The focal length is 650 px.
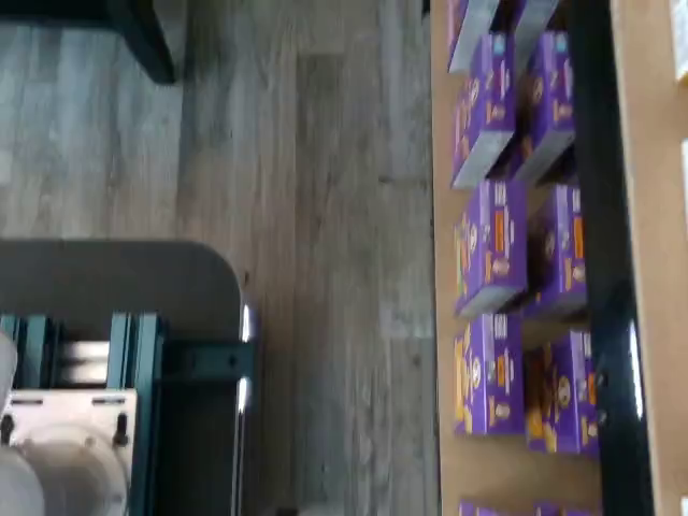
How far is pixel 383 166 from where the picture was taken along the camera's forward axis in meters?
1.115

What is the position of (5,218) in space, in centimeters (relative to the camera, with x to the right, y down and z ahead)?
(-57.2, -8.4, 107.6)

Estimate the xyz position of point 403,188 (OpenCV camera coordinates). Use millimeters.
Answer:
(87, -139, 1106)

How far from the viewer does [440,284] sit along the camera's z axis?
991 mm

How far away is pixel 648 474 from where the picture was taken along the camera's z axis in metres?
0.314

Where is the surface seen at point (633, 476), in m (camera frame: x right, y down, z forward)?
(0.141, 0.104, 0.329)

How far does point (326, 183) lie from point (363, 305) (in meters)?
0.222

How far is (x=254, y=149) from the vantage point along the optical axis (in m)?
1.116

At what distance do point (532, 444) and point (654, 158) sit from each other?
638 millimetres

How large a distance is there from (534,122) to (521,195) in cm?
13.1

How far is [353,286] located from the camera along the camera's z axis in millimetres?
1061

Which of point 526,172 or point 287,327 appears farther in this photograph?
point 287,327

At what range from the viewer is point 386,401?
1.016 m

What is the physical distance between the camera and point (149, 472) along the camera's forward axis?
2.061 feet

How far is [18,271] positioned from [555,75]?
0.683 m

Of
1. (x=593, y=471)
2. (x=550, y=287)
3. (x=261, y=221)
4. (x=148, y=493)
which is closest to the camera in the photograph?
(x=148, y=493)

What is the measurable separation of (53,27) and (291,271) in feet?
1.953

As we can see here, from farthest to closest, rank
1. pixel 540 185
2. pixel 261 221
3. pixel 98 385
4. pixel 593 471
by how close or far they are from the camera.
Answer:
1. pixel 261 221
2. pixel 540 185
3. pixel 593 471
4. pixel 98 385

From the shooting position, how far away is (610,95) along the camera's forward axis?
37.1 cm

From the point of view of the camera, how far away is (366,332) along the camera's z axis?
104.3cm

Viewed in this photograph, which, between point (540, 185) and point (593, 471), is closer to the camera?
point (593, 471)

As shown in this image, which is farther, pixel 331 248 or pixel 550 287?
pixel 331 248

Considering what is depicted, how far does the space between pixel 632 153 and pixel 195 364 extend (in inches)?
18.80
